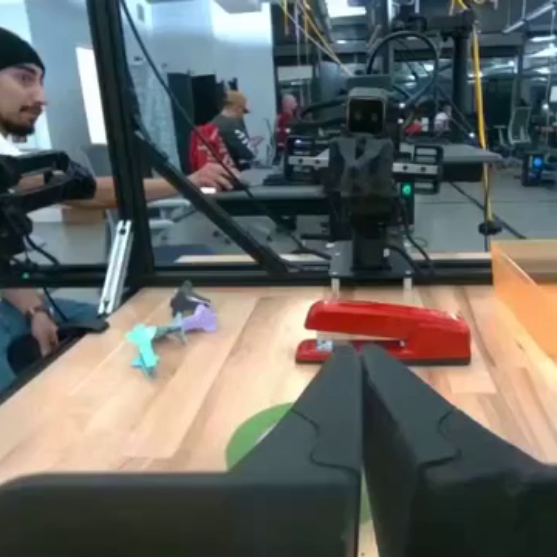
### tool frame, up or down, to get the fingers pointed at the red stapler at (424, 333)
Down

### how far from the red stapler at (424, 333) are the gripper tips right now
Roughly 16.5 inches

